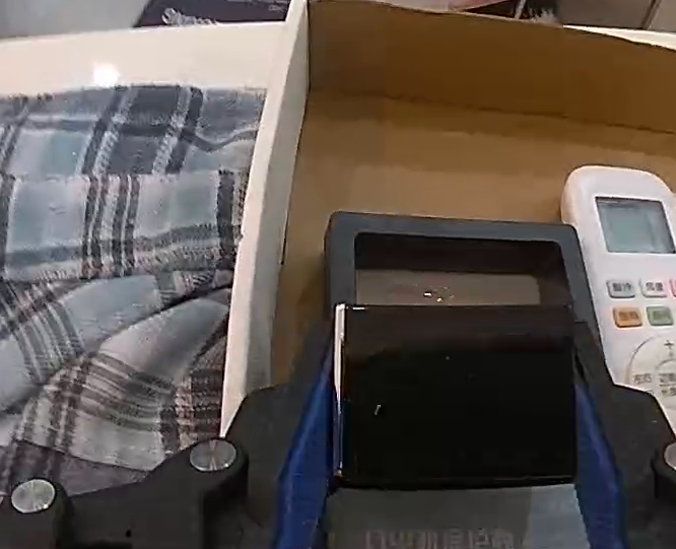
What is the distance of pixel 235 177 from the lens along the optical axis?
19.0 cm

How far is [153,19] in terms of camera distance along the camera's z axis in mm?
1306

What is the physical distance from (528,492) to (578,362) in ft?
0.152

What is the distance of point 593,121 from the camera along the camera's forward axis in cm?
20.4

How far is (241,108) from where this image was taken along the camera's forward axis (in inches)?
8.21

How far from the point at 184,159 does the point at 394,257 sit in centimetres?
7.6

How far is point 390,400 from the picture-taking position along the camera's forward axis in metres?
0.106

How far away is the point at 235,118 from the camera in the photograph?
20.5 centimetres

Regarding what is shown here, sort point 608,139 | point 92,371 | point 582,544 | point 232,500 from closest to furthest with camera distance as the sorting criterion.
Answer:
point 232,500
point 582,544
point 92,371
point 608,139

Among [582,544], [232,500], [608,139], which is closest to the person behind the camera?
[232,500]

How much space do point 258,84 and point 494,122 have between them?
8.6 centimetres

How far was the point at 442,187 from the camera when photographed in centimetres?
18.8

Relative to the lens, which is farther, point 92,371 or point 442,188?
point 442,188

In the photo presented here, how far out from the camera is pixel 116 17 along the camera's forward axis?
52.82 inches

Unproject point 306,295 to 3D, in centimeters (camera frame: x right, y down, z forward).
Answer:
(-0.9, 0.6, 16.9)

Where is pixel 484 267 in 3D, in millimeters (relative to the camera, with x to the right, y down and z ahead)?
(40, -2, 168)

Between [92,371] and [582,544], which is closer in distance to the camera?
[582,544]

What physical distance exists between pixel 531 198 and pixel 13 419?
0.165 m

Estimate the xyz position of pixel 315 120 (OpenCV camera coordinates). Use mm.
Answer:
(-8, -49, 197)

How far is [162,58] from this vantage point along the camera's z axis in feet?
0.729

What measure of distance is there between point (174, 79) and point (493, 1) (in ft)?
4.026

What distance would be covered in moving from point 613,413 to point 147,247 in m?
0.134
